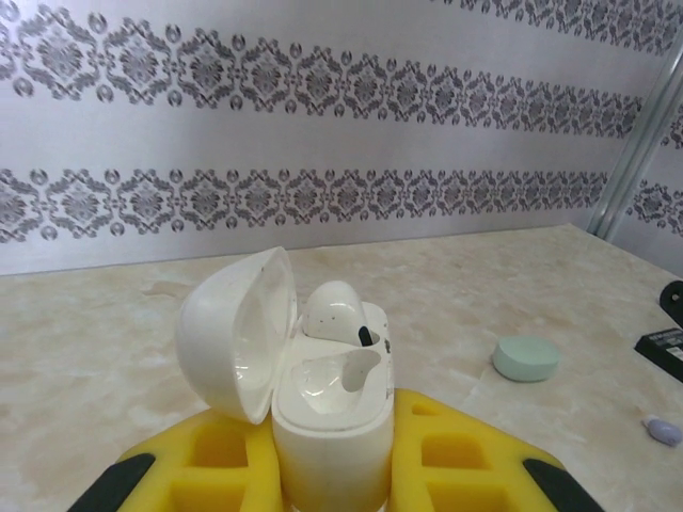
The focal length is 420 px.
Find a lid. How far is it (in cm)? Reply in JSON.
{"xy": [240, 331], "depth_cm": 6.7}
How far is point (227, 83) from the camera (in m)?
0.415
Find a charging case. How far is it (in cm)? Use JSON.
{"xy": [331, 427], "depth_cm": 6.1}
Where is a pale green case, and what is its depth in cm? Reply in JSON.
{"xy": [526, 357], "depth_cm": 37.4}
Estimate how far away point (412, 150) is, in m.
0.556
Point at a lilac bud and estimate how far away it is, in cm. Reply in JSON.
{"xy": [664, 429], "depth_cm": 33.5}
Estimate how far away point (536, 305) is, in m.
0.507
